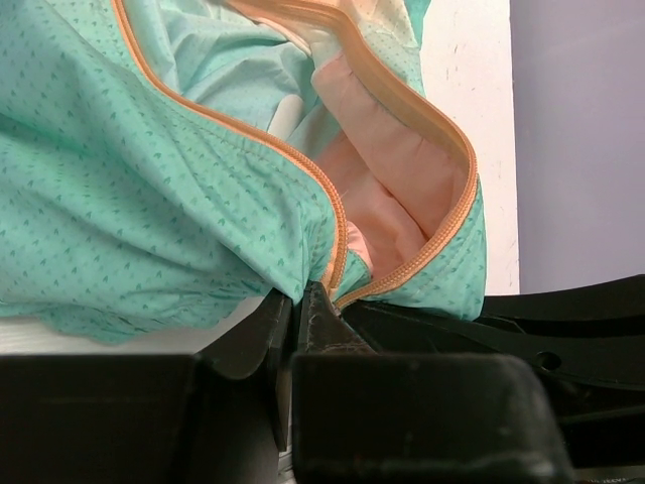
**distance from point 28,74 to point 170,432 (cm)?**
15.8cm

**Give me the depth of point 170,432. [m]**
0.035m

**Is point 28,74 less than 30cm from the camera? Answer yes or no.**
Yes

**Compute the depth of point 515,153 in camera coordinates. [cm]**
63.6cm

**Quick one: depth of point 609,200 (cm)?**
57.9cm

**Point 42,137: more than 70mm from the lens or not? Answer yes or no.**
Yes

